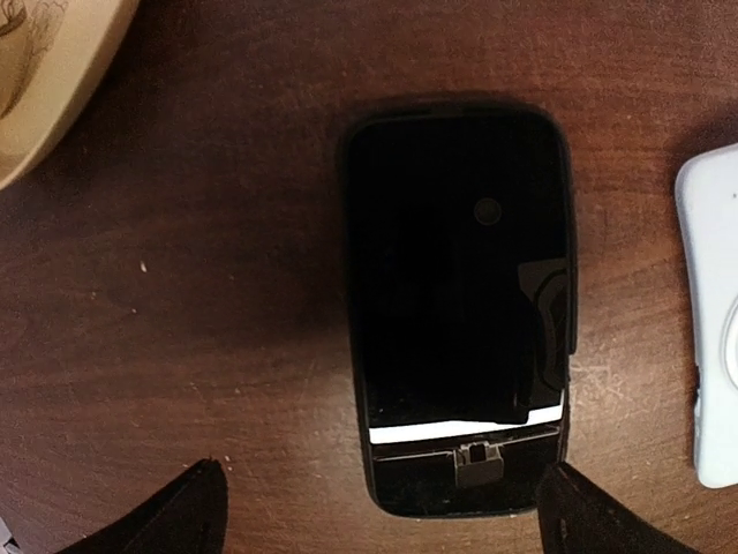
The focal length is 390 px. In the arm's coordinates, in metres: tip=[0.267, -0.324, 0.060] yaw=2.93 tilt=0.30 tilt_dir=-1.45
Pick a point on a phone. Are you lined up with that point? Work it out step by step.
Phone: at (459, 214)
Where the gripper would land: (395, 421)
Gap right in the picture: about 0.019 m
Gap up in the picture: about 0.072 m
Picture right, in the arm's axes = (cos(yaw), sin(yaw)) = (cos(2.93), sin(2.93)) = (-0.978, 0.210)
Picture up, in the arm's axes = (-sin(yaw), cos(yaw)) = (-0.210, -0.978)
Move = gap right * picture right + gap up * picture up = 0.019 * (-0.978, 0.210) + 0.072 * (-0.210, -0.978) = (-0.034, -0.066) m
Target = tip + move = (0.267, -0.324) + (-0.034, -0.066) = (0.233, -0.390) m
Distance to move = sqrt((-0.034)^2 + (-0.066)^2) = 0.074 m
Lined up (within 0.02 m)? 0.074 >= 0.02, so no
